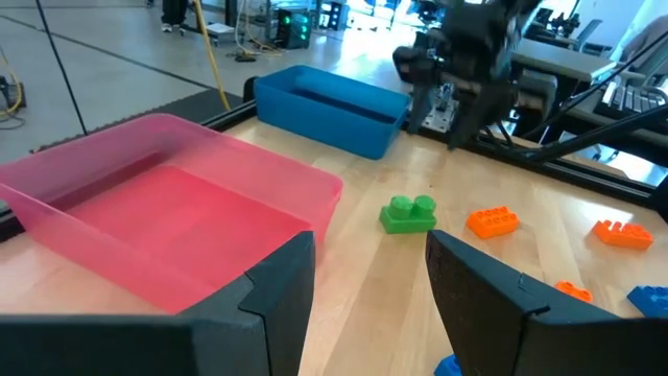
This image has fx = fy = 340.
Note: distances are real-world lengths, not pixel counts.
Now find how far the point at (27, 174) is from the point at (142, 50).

385.1 cm

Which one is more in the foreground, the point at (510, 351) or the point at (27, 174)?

the point at (510, 351)

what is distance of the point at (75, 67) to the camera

278.1 cm

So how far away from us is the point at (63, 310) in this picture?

26.0 cm

